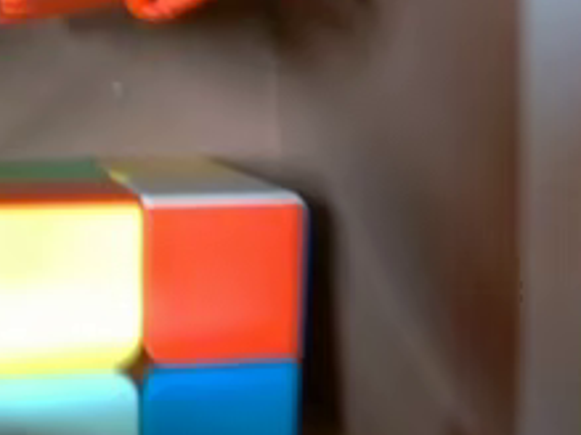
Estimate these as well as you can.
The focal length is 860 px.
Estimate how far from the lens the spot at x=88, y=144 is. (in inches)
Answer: 6.4 in
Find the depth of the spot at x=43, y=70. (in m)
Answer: 0.157 m
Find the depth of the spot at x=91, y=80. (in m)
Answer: 0.161 m
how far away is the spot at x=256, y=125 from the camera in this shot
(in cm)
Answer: 17.7 cm
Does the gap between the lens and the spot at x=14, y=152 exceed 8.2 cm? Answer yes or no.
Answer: yes
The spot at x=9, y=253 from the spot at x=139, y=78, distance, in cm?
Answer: 5.6 cm
